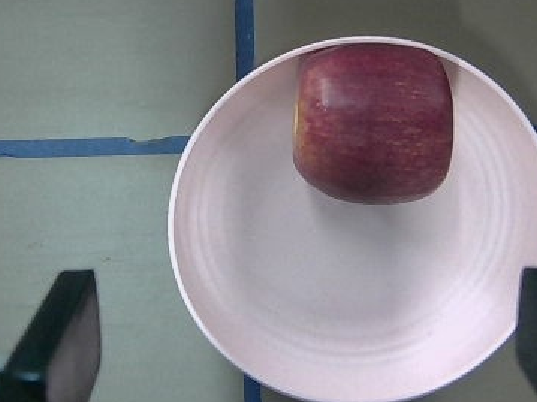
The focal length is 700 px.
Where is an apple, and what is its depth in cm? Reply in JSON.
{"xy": [374, 100], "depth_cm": 29.2}
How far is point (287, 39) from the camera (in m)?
0.364
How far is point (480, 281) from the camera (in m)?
0.378
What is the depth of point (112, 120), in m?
0.373
